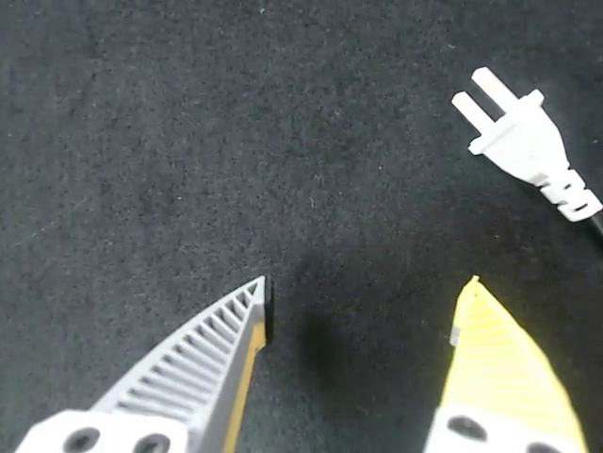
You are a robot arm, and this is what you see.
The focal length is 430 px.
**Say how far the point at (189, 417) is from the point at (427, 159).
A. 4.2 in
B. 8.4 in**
A. 4.2 in

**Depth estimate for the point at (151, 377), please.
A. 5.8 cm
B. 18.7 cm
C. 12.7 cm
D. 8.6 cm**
D. 8.6 cm

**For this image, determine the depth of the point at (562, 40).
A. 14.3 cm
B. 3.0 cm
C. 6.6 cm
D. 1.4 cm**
A. 14.3 cm

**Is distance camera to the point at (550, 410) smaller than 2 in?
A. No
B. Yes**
A. No

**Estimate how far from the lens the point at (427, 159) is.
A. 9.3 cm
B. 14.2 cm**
B. 14.2 cm

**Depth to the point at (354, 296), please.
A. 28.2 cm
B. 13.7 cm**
B. 13.7 cm

